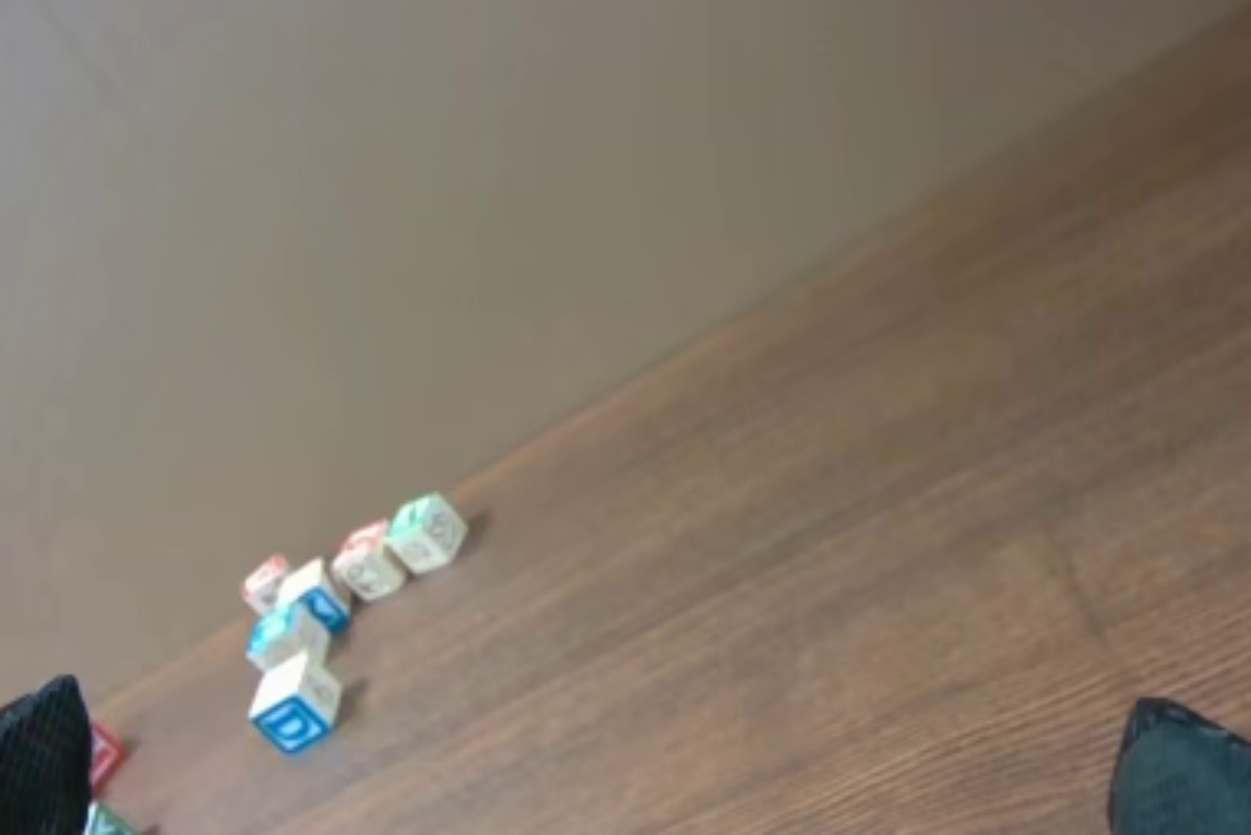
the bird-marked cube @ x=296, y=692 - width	0.041 m
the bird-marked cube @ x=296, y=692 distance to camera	0.516 m
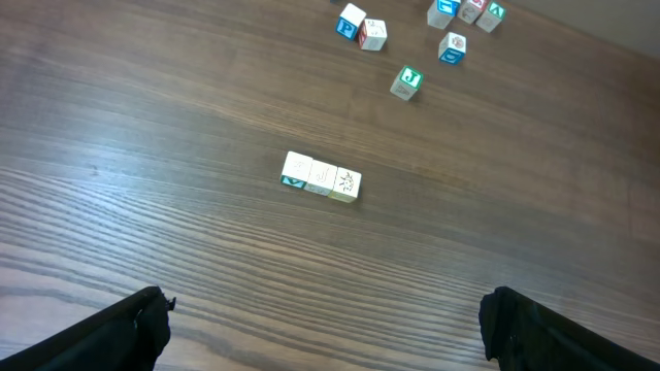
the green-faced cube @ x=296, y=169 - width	0.029 m
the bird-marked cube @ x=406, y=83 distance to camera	0.457 m
